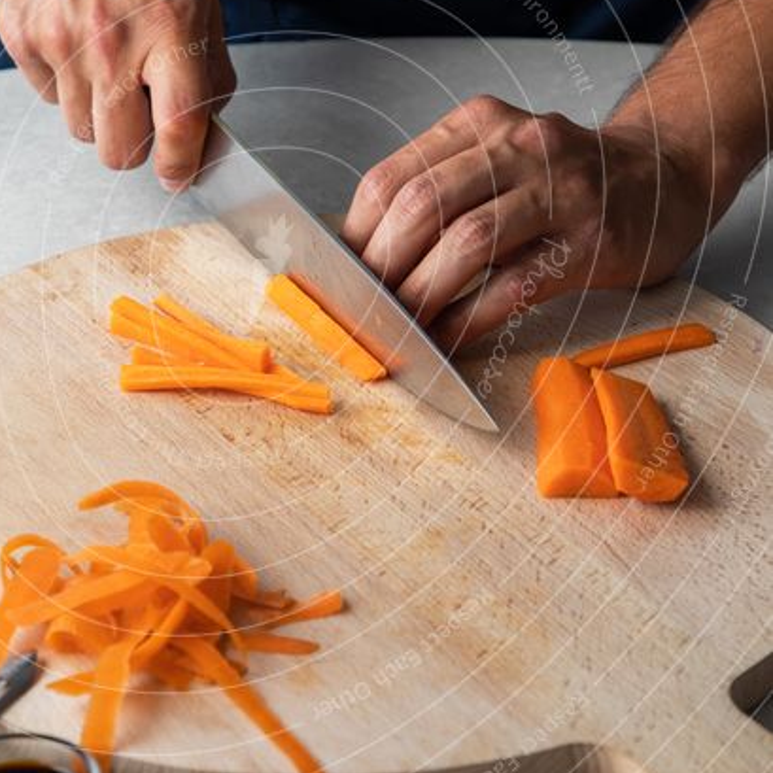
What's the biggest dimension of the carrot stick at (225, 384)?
7.7 cm or so.
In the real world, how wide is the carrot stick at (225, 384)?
The carrot stick at (225, 384): about 0.8 cm.
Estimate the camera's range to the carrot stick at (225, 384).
Its depth is about 99.4 cm.
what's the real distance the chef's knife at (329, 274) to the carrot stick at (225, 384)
roughly 7.0 cm
